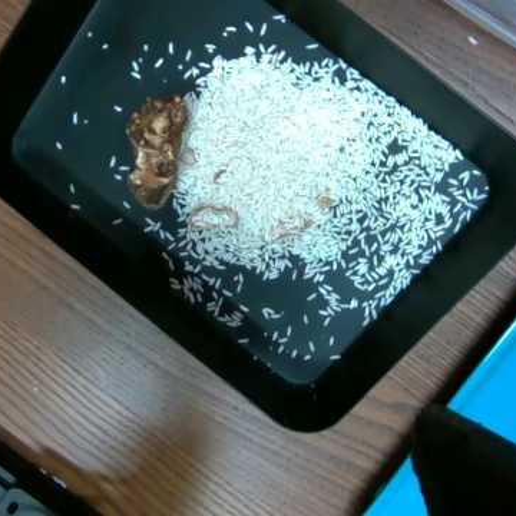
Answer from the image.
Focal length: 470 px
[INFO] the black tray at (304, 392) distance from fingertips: 21 cm
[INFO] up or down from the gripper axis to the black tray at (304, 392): down
